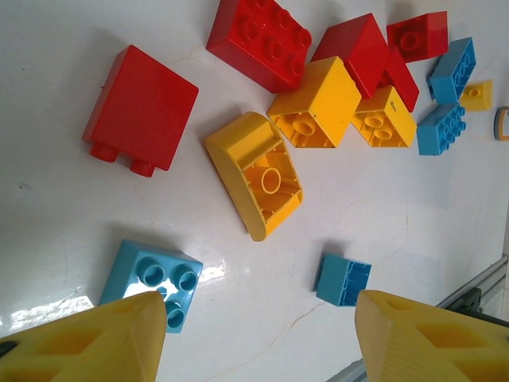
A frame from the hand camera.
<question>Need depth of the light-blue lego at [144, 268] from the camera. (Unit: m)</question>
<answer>0.120 m</answer>
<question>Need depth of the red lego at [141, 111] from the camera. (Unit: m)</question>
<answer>0.119 m</answer>
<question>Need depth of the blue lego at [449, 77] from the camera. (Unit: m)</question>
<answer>0.288 m</answer>
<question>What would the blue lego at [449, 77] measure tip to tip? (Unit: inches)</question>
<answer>2.8 in</answer>
